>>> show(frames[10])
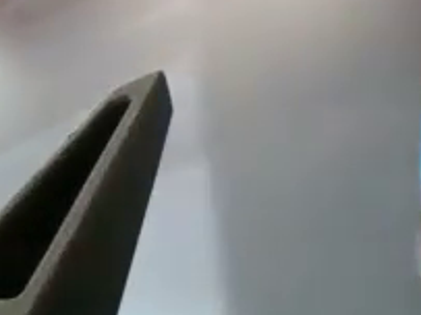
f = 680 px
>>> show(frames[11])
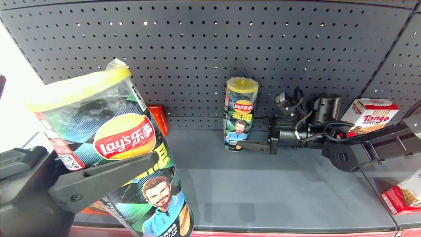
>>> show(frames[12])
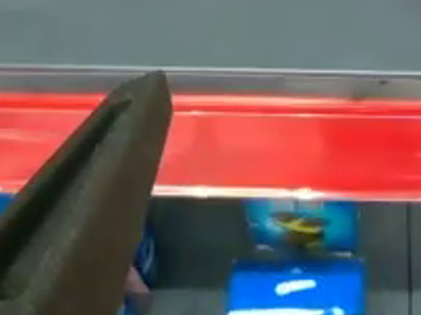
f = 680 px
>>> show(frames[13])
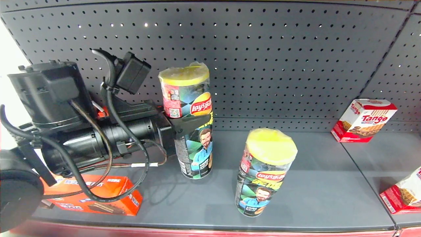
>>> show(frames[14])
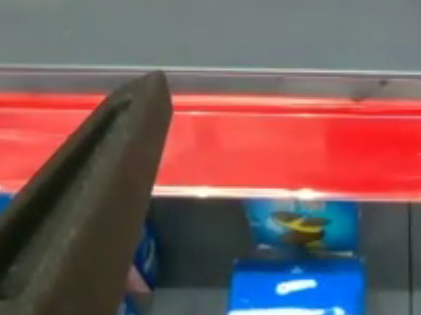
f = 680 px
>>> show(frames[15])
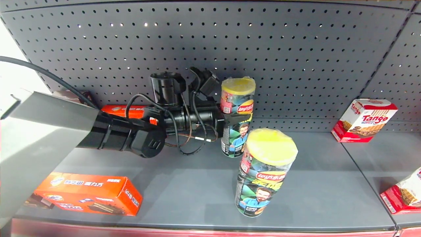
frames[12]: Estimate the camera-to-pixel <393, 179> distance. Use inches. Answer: The depth is 9.1 inches.
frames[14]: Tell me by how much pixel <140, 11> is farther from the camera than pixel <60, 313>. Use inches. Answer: by 6.7 inches
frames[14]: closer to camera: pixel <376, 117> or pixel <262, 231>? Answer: Pixel <376, 117>.
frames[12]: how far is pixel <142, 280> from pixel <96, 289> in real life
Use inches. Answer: Roughly 20.7 inches in a straight line.
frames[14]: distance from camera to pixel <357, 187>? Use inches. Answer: It's about 9.3 inches away.
